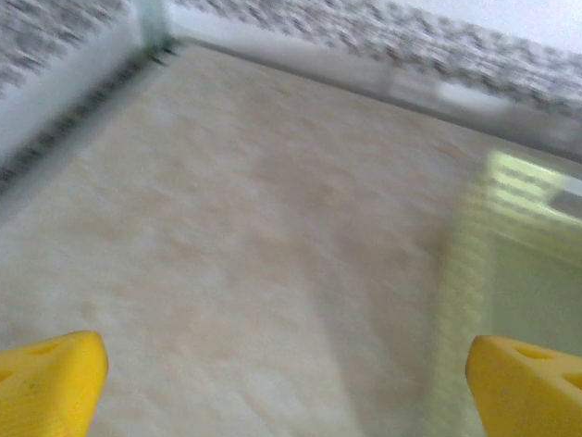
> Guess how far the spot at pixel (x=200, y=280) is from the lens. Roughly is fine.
The camera is 0.29 metres from the spot at pixel (x=200, y=280).
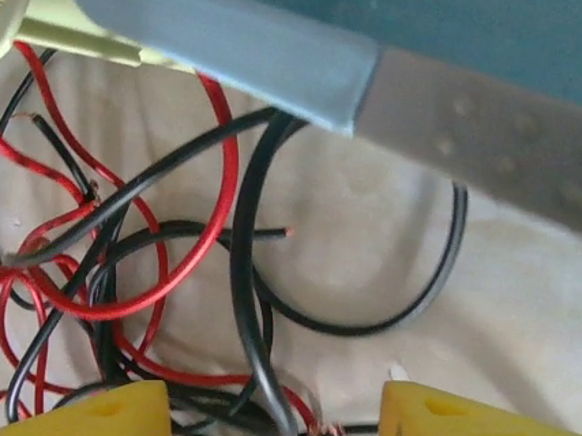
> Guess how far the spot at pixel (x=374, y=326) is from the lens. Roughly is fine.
The camera is 0.15 metres from the spot at pixel (x=374, y=326).
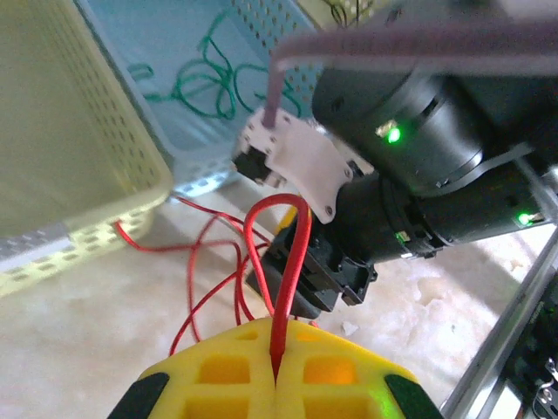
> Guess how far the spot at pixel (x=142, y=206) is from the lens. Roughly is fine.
The camera is 0.20 metres from the spot at pixel (x=142, y=206).
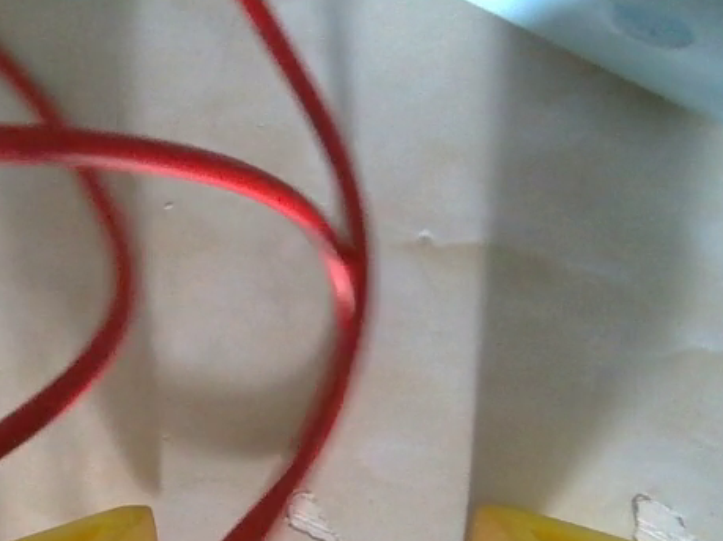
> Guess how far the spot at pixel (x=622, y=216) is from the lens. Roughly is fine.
The camera is 0.09 metres from the spot at pixel (x=622, y=216).
